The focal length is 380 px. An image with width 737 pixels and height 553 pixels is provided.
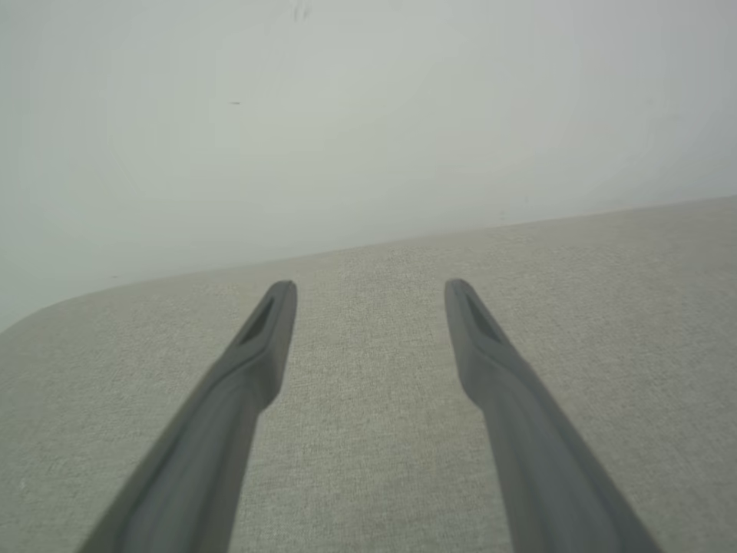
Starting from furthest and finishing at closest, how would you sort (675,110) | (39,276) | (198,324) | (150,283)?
(39,276), (675,110), (150,283), (198,324)

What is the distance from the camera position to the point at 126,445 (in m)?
0.237

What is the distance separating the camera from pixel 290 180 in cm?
56.0

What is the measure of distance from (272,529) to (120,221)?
0.556 m

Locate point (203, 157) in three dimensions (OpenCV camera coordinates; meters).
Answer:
(-0.234, -0.170, 0.537)

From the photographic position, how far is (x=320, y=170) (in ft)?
1.819

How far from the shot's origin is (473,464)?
0.195 meters

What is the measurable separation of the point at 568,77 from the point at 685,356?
17.36 inches

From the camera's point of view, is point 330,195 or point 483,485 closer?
point 483,485

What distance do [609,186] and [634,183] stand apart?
44 mm

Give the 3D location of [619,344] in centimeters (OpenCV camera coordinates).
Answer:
(16.9, 4.6, 24.4)

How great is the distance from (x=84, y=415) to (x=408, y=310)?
24.3 centimetres

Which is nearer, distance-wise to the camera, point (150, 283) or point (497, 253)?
point (497, 253)

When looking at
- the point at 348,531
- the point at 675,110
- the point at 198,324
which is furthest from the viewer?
the point at 675,110

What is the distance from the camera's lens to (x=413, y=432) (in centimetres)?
21.5

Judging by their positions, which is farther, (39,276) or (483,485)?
(39,276)

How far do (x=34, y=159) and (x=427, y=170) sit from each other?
0.562 meters

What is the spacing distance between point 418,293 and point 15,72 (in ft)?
1.921

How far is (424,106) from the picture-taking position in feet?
1.691

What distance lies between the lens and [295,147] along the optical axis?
0.535m

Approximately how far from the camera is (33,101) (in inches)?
19.20

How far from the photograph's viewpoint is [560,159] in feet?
1.854

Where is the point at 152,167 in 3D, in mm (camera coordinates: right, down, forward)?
(-308, -156, 541)
